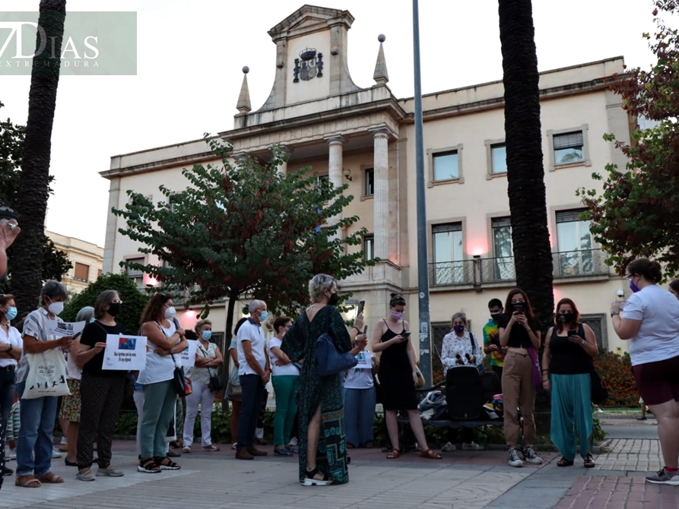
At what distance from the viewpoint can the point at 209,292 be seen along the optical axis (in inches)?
562

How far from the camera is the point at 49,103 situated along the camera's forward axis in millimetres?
11100

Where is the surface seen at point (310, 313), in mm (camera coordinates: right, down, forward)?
(-281, 577, 6339)

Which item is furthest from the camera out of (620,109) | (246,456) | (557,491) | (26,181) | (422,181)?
(620,109)

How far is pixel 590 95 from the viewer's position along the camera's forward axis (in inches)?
980

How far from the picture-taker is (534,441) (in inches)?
319

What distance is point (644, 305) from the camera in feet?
17.8

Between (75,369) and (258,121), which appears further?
(258,121)

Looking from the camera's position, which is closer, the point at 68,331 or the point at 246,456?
the point at 68,331

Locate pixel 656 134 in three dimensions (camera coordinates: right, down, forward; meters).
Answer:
(7.38, -2.79, 14.71)

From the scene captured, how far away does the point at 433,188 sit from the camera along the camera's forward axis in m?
27.5

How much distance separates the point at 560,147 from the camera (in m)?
25.4

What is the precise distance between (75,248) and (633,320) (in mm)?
59682

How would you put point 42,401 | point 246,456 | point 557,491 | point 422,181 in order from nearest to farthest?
point 557,491, point 42,401, point 246,456, point 422,181

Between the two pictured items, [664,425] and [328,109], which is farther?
[328,109]

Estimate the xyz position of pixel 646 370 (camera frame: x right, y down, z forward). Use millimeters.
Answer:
(2600, 981, 5352)

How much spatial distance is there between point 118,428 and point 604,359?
52.3 ft

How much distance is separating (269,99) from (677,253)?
20.8 meters

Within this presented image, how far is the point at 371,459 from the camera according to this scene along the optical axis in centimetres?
773

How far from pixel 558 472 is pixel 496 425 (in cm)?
183

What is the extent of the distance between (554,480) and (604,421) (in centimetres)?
992

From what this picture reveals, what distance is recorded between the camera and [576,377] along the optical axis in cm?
674

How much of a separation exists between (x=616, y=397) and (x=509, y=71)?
44.8ft
